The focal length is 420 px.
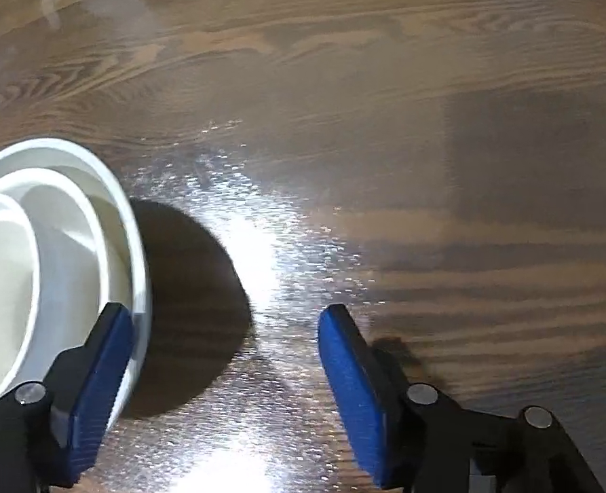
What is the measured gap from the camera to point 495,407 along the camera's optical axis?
14.6cm

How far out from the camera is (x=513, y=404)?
14.5 cm

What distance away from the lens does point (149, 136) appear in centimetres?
20.5

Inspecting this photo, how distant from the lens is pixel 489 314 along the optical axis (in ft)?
0.509

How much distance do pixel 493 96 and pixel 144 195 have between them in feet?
0.583

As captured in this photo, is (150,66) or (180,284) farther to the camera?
(150,66)

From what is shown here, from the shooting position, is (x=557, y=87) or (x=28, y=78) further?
(x=28, y=78)

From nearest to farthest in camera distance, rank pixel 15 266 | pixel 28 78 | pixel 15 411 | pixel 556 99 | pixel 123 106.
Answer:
pixel 15 411 < pixel 15 266 < pixel 556 99 < pixel 123 106 < pixel 28 78

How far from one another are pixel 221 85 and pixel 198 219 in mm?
74

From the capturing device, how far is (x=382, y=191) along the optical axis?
0.575 ft

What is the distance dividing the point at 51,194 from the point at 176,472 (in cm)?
13.0

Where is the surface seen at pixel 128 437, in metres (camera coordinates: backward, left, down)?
(-0.168, 0.076, 0.091)

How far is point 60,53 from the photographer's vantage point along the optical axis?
24.2 centimetres

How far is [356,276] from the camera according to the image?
169mm

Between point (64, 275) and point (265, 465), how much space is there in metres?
0.109

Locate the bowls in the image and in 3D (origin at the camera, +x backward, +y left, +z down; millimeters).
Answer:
[36, 270], at (-109, 80, 9)

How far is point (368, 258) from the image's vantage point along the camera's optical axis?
170 mm

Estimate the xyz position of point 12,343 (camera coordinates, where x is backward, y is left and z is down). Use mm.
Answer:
(-137, 115, 43)
